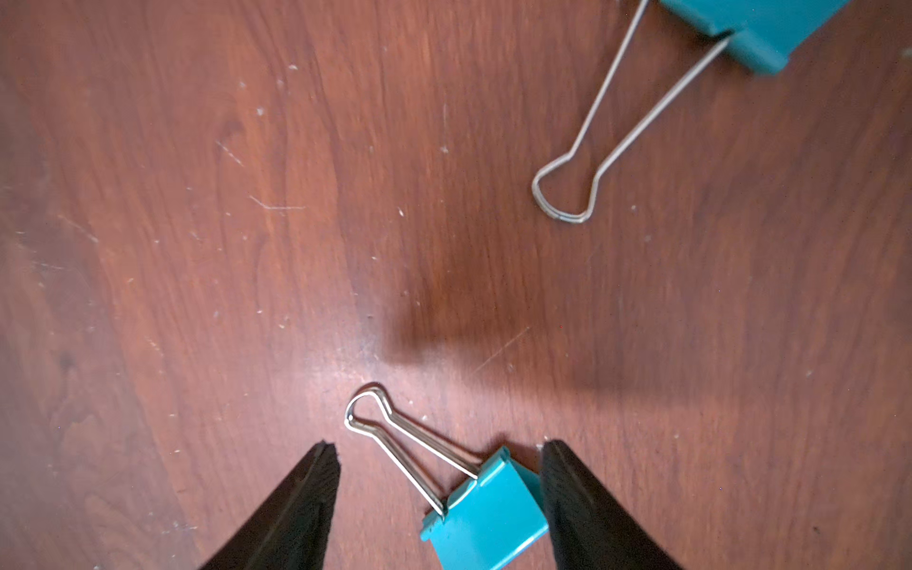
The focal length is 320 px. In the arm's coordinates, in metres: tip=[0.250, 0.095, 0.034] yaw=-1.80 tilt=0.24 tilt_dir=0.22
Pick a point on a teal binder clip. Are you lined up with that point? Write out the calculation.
Teal binder clip: pixel (489, 521)
Where the gripper would land: (452, 403)
Gap right in the image ≈ 0.015 m
Gap up in the image ≈ -0.038 m
Image right, in the arm's axes = (cos(yaw), sin(yaw)) = (cos(-1.80), sin(-1.80)) = (-0.227, -0.974)
Image up, in the arm's axes = (-sin(yaw), cos(yaw)) = (0.974, -0.227)
Move = gap right · image right + gap up · image up = 0.015 · (-0.227, -0.974) + (-0.038) · (0.974, -0.227) = (-0.040, -0.006) m
Goal = tip + move = (0.250, 0.095) + (-0.040, -0.006) = (0.210, 0.089) m
Distance to move = √((-0.040)² + (-0.006)²) = 0.040 m
Lined up (within 0.02 m)? 0.040 ≥ 0.02, so no
